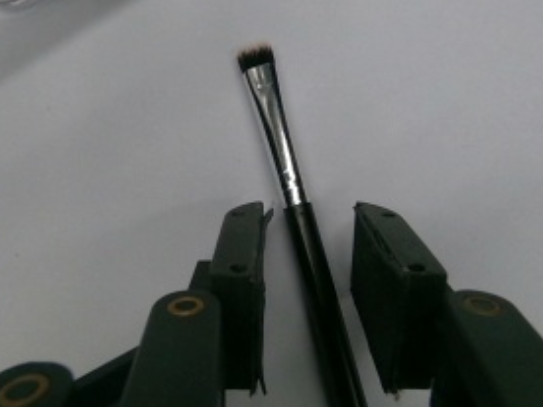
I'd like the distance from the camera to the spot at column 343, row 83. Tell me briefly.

Looks like 12.2 cm.

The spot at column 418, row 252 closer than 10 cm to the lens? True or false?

True

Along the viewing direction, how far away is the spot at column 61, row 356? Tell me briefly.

About 10.6 cm.

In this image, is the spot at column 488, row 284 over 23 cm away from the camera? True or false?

False

